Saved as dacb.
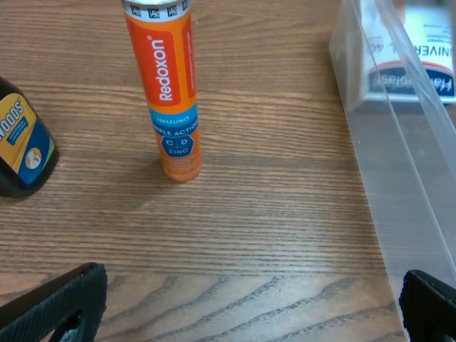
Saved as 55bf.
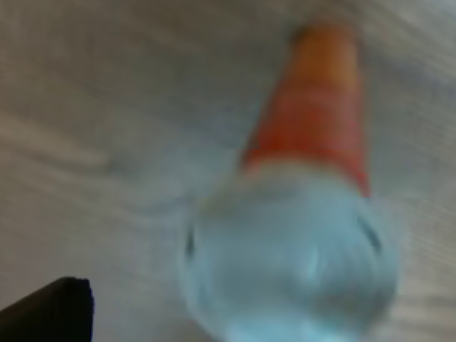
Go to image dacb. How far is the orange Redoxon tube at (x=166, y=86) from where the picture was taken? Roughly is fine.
About 15 cm
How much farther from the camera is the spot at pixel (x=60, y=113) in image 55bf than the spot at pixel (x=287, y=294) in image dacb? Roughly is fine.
5 cm
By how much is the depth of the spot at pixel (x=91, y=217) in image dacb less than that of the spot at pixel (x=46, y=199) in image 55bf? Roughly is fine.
5 cm
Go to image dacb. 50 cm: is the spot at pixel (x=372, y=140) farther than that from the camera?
Nope
